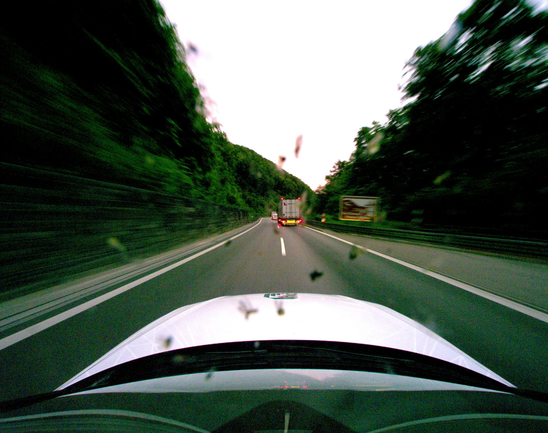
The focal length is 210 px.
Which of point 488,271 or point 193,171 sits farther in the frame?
point 193,171

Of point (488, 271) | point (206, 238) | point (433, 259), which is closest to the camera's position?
point (488, 271)

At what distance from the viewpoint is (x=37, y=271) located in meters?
4.19

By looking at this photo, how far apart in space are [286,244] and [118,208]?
7304mm

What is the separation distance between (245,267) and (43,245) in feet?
14.8

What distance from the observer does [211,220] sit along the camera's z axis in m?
15.0

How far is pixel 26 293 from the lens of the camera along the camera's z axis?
13.1ft

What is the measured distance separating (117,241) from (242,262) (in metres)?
3.87

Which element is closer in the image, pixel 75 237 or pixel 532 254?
pixel 75 237

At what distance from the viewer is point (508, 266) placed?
6943 millimetres

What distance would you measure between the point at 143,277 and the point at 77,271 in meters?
1.42

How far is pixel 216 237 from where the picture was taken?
49.4 feet

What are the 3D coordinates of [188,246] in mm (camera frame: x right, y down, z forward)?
(-4677, 1607, 10689)

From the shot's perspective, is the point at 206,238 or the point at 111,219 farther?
the point at 206,238

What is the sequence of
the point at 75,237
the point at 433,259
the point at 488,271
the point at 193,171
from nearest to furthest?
the point at 75,237 < the point at 488,271 < the point at 433,259 < the point at 193,171

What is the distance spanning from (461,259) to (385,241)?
523 centimetres

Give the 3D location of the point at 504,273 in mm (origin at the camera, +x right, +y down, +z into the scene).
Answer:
(6356, 1603, 5736)

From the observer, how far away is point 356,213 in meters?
20.6

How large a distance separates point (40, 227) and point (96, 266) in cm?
160

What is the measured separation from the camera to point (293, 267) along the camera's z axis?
615cm

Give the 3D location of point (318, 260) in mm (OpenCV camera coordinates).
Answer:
(1382, 1528, 7043)

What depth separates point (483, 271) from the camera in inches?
230

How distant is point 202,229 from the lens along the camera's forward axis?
520 inches
